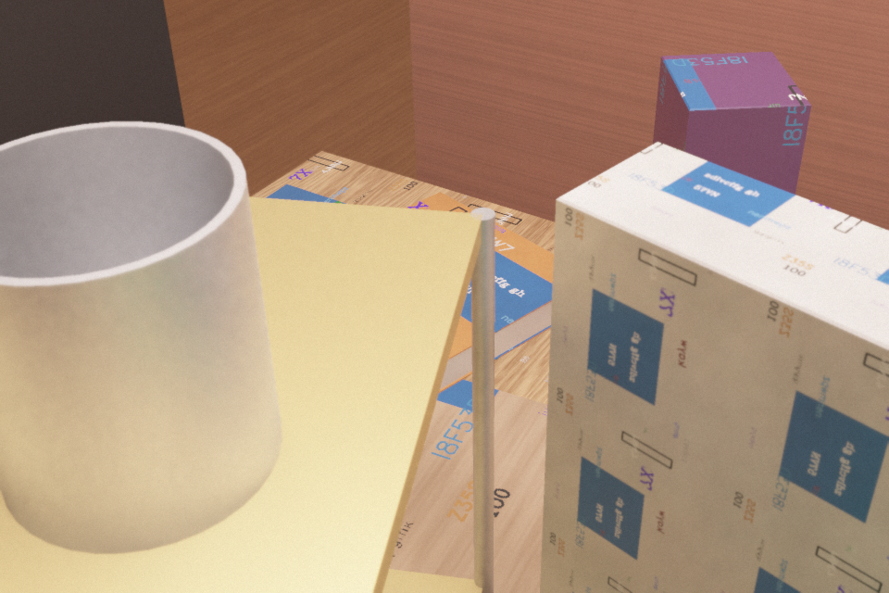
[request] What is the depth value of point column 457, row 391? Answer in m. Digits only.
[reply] 0.720
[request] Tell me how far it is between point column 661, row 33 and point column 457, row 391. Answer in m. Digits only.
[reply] 0.398
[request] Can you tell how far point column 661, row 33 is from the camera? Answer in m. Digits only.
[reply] 0.936
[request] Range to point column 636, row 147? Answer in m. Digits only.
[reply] 1.006
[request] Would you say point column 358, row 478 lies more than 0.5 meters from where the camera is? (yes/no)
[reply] no
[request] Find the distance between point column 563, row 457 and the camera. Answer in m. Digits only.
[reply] 0.410
